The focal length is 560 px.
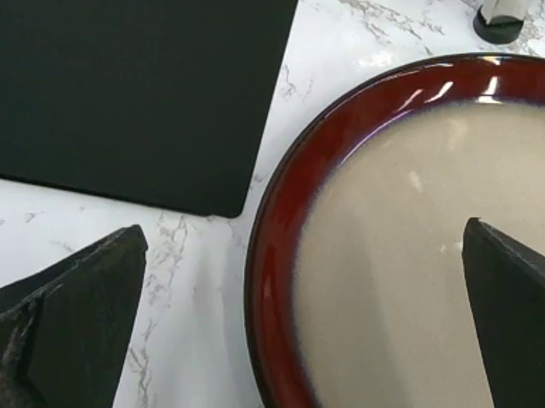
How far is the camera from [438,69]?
228 mm

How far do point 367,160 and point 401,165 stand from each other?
0.046 ft

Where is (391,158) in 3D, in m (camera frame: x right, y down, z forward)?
(0.049, -0.019, 0.224)

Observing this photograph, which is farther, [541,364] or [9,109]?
[9,109]

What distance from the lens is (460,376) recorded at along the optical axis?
0.645 feet

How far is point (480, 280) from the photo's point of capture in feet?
0.44

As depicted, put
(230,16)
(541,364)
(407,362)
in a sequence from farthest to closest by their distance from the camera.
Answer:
(230,16), (407,362), (541,364)

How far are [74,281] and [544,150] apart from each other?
0.20 m

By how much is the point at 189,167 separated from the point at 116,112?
4.3 centimetres

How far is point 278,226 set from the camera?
0.20m

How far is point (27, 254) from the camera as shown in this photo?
222mm

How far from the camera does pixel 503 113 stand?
23.1cm

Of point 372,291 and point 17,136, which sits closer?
point 372,291

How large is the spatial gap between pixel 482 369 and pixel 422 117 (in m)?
0.10

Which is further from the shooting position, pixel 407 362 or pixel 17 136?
pixel 17 136

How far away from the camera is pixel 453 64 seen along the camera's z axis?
8.97 inches

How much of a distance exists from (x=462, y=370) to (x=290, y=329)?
0.06 meters

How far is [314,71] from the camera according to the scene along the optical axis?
10.07 inches

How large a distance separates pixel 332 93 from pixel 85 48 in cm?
11.7

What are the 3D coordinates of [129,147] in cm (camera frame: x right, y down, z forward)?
(-6.0, -2.4, 23.7)

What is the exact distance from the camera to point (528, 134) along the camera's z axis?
0.749ft

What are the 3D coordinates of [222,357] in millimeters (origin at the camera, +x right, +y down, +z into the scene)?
(-18, 55, 203)

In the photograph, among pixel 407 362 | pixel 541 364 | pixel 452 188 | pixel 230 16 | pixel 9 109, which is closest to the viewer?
pixel 541 364
